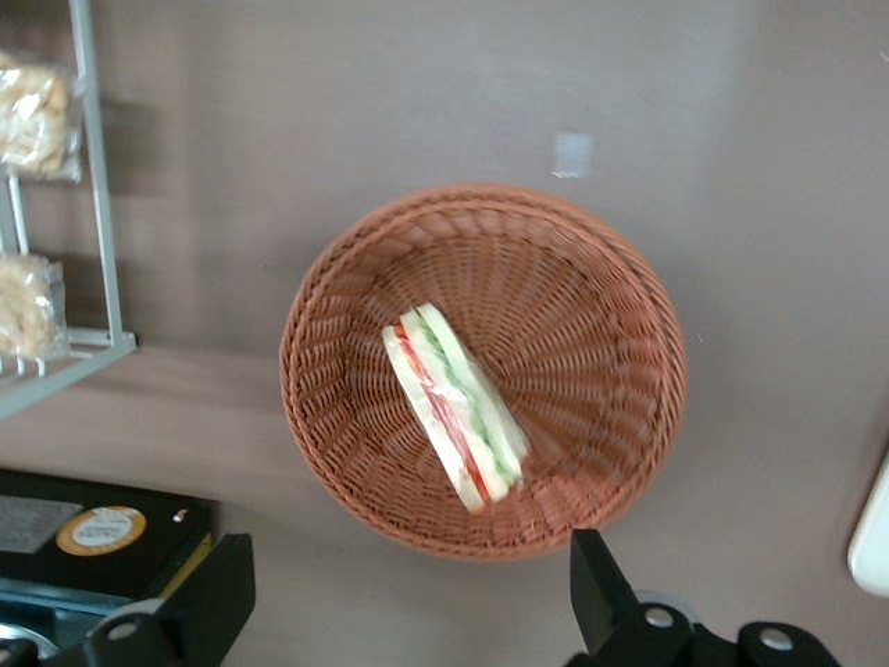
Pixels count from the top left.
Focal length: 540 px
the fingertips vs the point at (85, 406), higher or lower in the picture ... Lower.
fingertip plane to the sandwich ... 8 in.
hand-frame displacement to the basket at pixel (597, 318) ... 5 in right / 1 in up / 10 in forward.
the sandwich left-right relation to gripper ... Right.
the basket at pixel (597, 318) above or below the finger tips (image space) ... Above.
